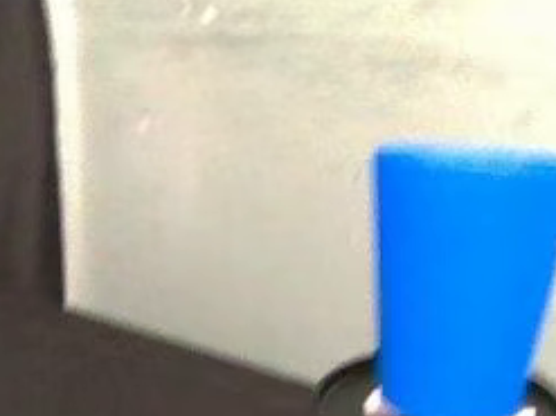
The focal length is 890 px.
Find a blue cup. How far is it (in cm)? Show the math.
Position in the image: (473, 221)
Edge pixels: (379, 287), (550, 287)
Apparent size = 550 − 379 = 171 px
Physical size ≈ 4.9 cm
Distance from the camera = focal length × physical size / apparent size = 890 × 4.9 / 171 = 25.5 cm
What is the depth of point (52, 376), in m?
0.55
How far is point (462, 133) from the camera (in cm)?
72.2
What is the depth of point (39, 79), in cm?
93.5
